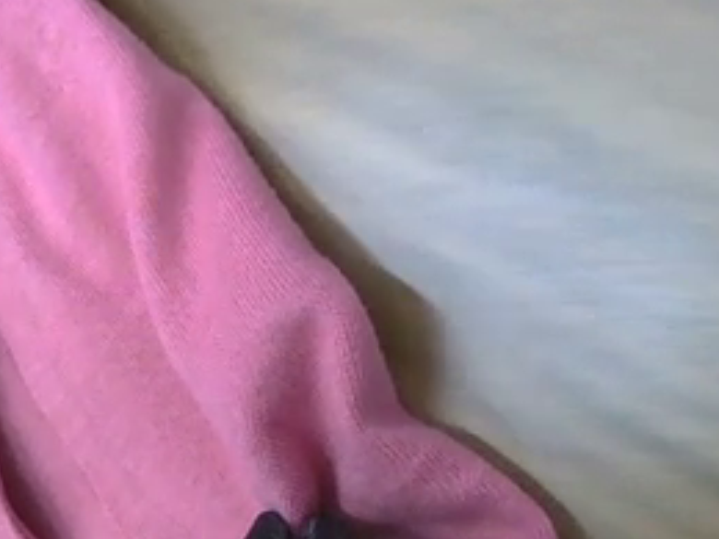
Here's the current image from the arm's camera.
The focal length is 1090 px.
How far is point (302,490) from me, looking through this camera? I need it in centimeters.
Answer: Roughly 14.0 centimeters.
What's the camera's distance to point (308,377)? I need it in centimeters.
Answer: Looks like 14.0 centimeters.
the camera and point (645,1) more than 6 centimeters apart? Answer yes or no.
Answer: Yes.
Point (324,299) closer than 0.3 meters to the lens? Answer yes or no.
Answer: Yes.
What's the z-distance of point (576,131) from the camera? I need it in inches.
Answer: 5.3 inches.
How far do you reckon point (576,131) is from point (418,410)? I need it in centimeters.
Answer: Somewhere around 4.0 centimeters.
